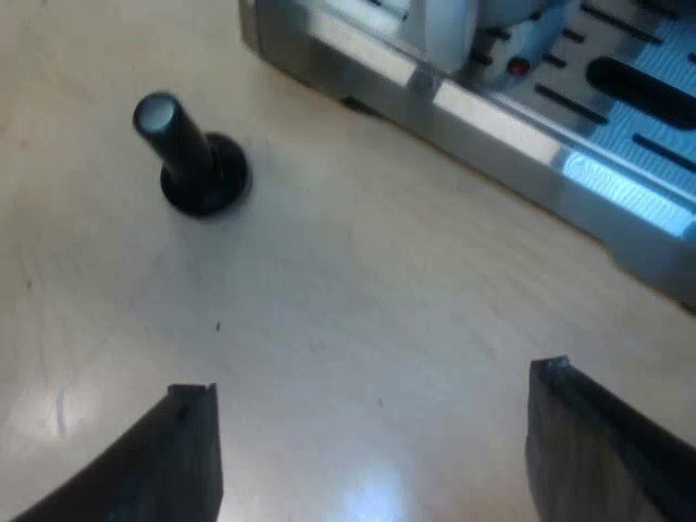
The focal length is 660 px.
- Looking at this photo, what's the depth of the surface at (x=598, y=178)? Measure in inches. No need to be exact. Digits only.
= 12
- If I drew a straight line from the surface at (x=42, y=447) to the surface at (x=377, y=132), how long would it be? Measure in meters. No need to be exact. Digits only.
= 0.24
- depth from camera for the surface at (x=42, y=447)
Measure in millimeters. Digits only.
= 345
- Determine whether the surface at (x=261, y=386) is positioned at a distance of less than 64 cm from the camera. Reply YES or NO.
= YES
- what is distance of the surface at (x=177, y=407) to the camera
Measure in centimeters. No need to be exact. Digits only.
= 11
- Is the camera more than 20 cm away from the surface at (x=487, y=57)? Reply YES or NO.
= YES
